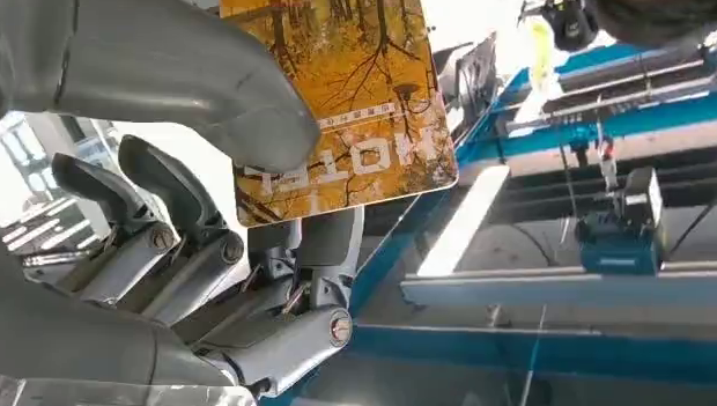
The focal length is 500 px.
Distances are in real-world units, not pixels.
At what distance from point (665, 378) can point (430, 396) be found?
37.63 inches

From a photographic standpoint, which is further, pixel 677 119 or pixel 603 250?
pixel 677 119

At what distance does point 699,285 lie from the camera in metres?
2.092

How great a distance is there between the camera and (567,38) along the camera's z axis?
6.468 feet

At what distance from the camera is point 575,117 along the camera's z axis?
14.427 ft

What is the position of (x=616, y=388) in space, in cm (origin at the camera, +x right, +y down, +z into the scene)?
(110.4, 79.9, 222.6)

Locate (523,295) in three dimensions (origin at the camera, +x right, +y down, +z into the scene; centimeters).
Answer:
(80.0, 45.7, 252.2)

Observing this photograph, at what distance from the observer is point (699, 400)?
205.1 centimetres

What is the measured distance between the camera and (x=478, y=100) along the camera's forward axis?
16.750ft

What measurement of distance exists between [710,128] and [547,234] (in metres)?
1.488

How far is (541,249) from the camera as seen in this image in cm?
336.2

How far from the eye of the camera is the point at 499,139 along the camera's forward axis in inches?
185.07

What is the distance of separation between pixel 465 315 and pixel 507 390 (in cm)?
46.7

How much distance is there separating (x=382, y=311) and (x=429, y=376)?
0.501m

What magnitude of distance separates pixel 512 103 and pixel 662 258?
319.4cm

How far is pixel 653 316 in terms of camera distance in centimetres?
234.6

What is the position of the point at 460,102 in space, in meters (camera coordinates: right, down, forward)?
(0.959, -0.957, 4.898)

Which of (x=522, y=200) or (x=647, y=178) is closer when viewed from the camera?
(x=647, y=178)

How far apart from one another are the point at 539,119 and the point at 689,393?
2847 millimetres

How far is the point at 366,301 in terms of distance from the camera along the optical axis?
9.712 ft
